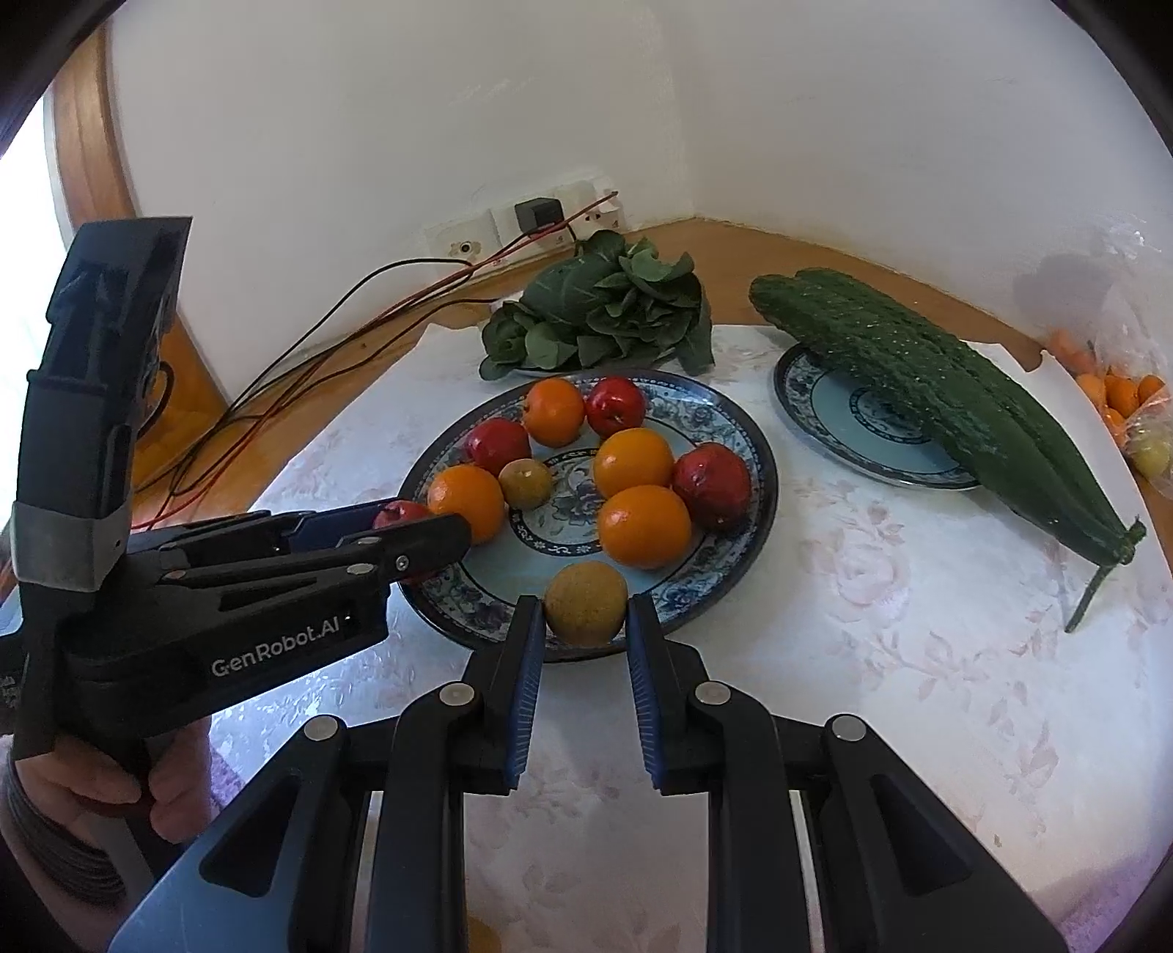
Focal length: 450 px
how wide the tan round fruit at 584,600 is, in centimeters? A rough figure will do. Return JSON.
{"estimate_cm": 2}
